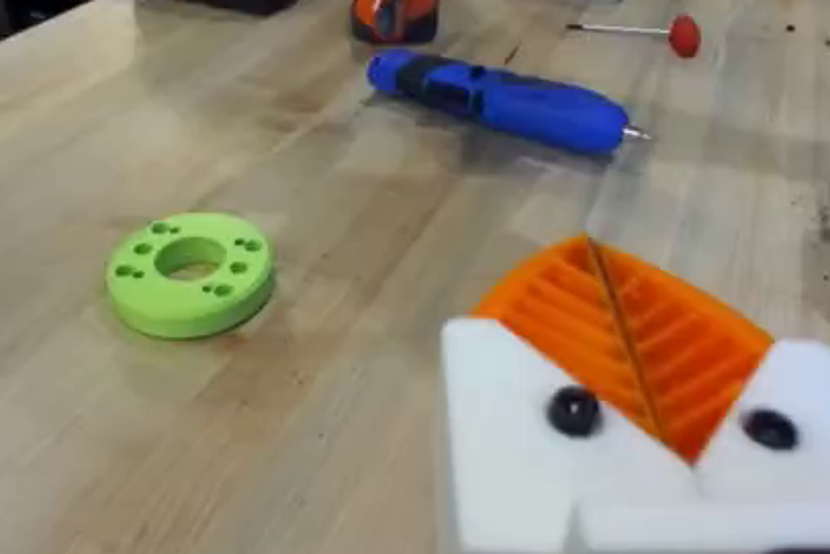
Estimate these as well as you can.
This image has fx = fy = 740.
Operator: how wide the blue screwdriver is in meters? A rough figure will do.
Robot: 0.04 m
Operator: Estimate how far from the lens the blue screwdriver is. [meters] A rough figure will do.
Robot: 0.53 m
Operator: How much does the blue screwdriver measure along its longest side in meters? A rough figure will do.
Robot: 0.22 m
